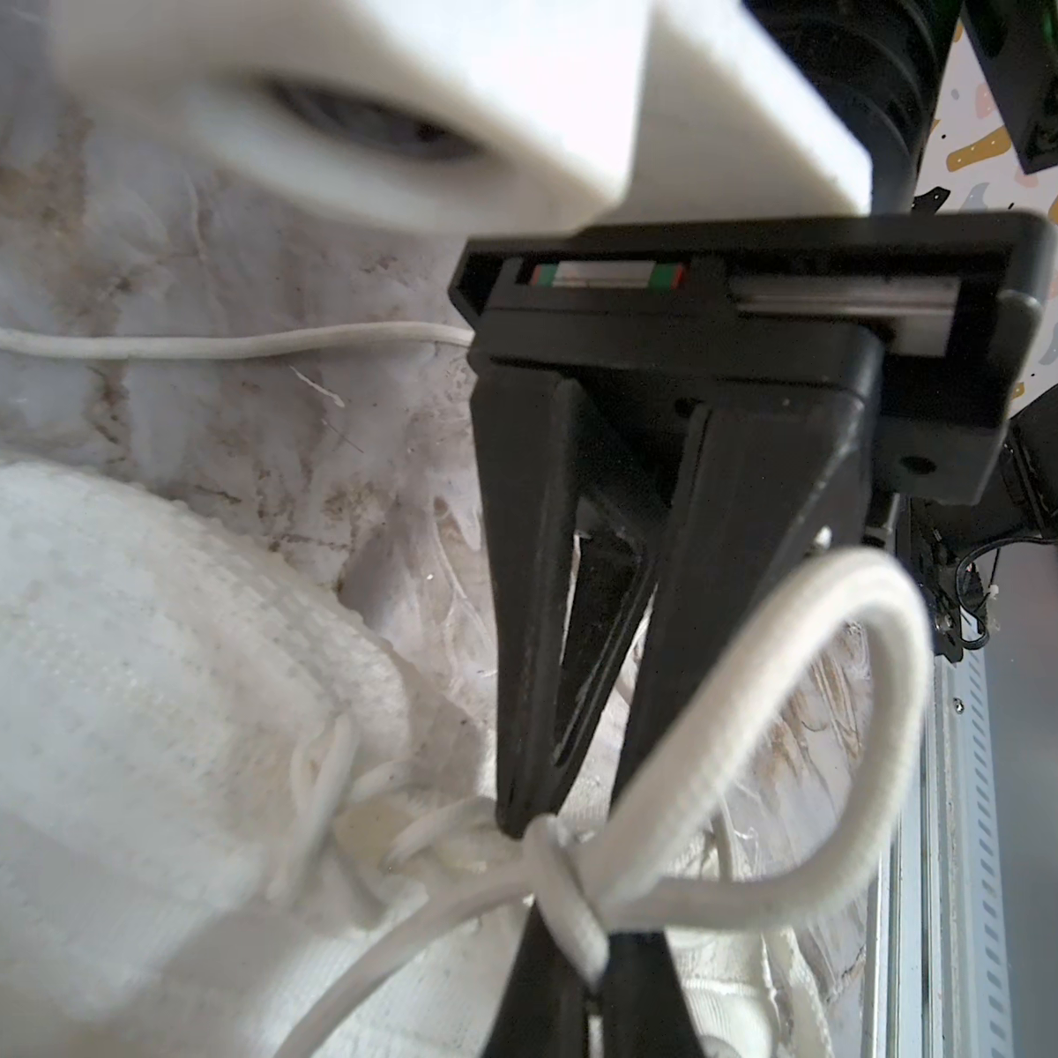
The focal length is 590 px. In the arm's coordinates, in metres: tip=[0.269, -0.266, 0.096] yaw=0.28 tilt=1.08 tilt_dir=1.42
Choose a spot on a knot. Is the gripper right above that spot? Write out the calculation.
Knot: pixel (562, 883)
Going straight down, the gripper lands at: (593, 886)
Offset right in the picture ~ -0.016 m
Offset up in the picture ~ 0.002 m
Picture right, in the arm's axes = (cos(yaw), sin(yaw)) = (cos(0.28), sin(0.28)) = (0.961, 0.276)
Picture up, in the arm's axes = (-sin(yaw), cos(yaw)) = (-0.276, 0.961)
Move = offset right * picture right + offset up * picture up = -0.016 * (0.961, 0.276) + 0.002 * (-0.276, 0.961) = (-0.016, -0.002) m
New position = tip + move = (0.269, -0.266) + (-0.016, -0.002) = (0.253, -0.268) m
Length of the move = sqrt((-0.016)**2 + (-0.002)**2) = 0.016 m
Lined up (within 0.02 m)? 0.016 < 0.02, so yes
